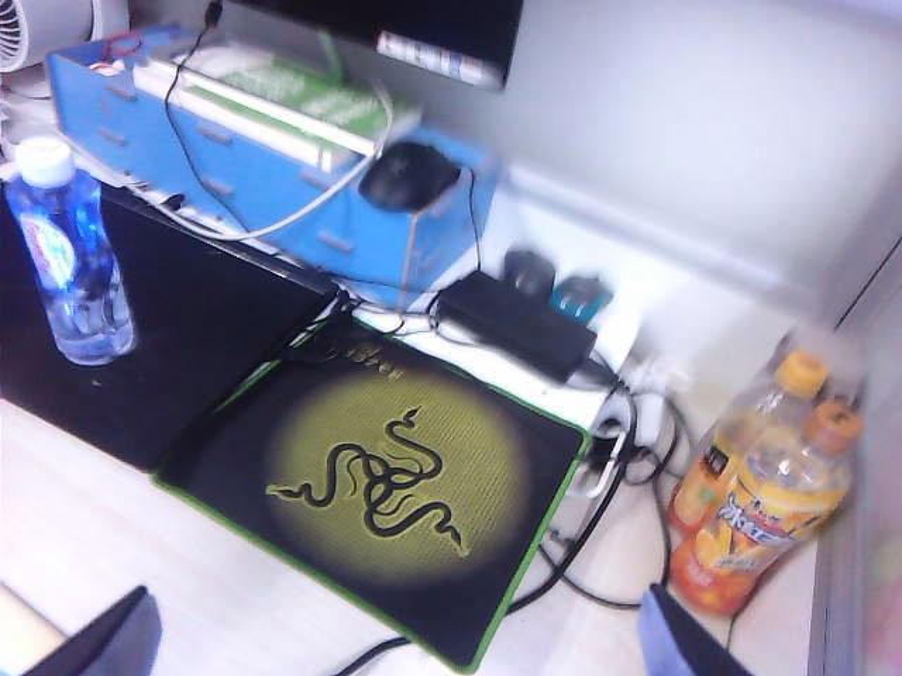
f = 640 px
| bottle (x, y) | (71, 254) |
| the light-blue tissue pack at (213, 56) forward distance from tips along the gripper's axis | No light-blue tissue pack in this image |
